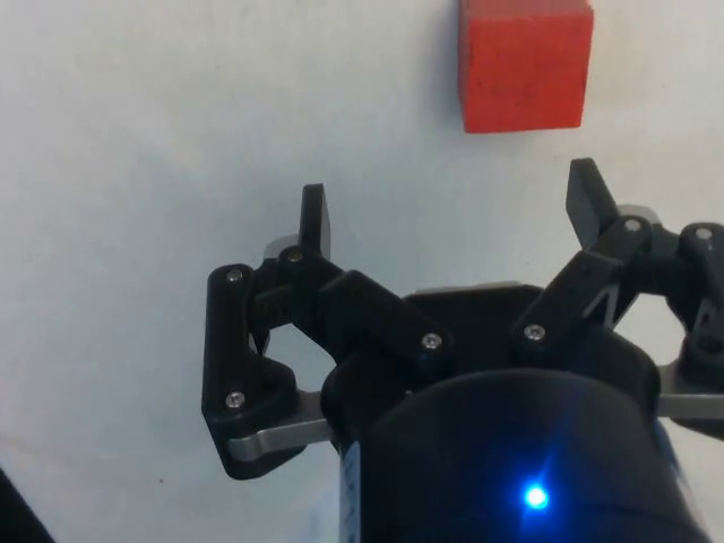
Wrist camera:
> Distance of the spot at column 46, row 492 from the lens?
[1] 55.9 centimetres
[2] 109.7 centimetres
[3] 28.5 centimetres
[1] 55.9 centimetres
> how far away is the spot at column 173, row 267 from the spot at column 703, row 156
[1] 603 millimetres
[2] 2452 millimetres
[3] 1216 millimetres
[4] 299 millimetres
[4] 299 millimetres
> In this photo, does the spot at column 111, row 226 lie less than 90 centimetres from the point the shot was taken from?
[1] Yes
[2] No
[1] Yes
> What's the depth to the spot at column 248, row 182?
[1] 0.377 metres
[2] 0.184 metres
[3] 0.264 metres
[1] 0.377 metres
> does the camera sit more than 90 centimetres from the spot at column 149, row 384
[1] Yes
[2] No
[2] No
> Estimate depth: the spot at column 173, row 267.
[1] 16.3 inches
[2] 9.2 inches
[1] 16.3 inches
